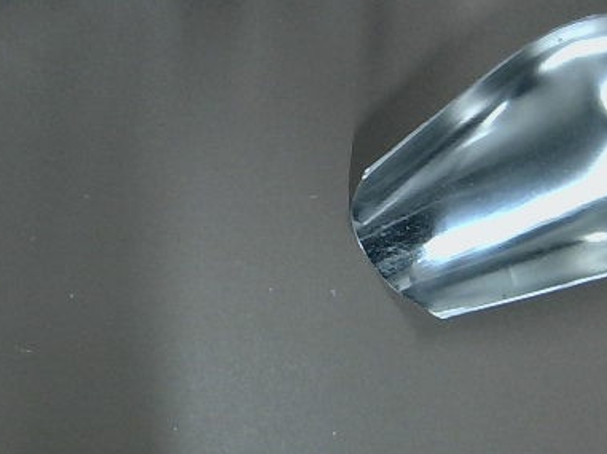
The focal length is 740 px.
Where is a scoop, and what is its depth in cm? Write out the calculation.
Pixel: (564, 172)
Edges: (511, 56), (573, 284)
Apparent span = √((573 - 511)² + (284 - 56)²) = 236 px
Actual span ≈ 9.6 cm
Distance from the camera = focal length × actual span / apparent span = 740 × 9.6 / 236 = 30.1 cm
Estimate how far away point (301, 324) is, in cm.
32.3
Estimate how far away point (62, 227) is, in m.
0.321
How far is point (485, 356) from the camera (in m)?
0.322
